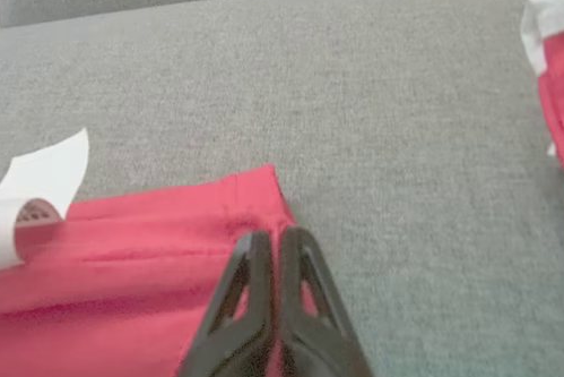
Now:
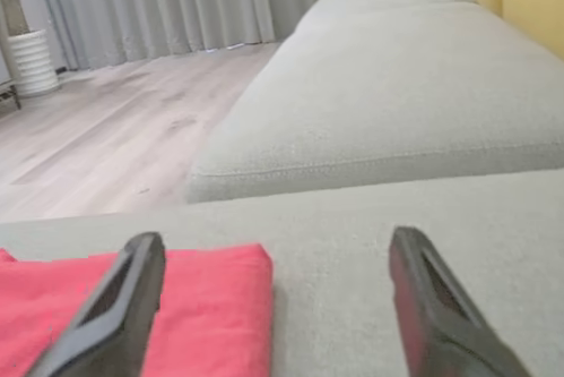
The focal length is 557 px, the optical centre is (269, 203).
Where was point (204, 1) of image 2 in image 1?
out of view
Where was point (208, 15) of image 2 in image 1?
out of view
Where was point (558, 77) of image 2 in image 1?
out of view
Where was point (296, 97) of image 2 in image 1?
out of view
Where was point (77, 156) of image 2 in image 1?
out of view
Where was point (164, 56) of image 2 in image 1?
out of view
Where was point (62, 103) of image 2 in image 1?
out of view
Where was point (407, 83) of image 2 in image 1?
out of view
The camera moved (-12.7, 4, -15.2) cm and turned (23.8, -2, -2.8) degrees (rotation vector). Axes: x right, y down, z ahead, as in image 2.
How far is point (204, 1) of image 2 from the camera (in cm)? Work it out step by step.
In image 1: out of view, so can't triangulate
Estimated depth ≈ 367.4 cm
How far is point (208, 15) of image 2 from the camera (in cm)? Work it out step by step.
In image 1: out of view, so can't triangulate
Estimated depth ≈ 370.5 cm
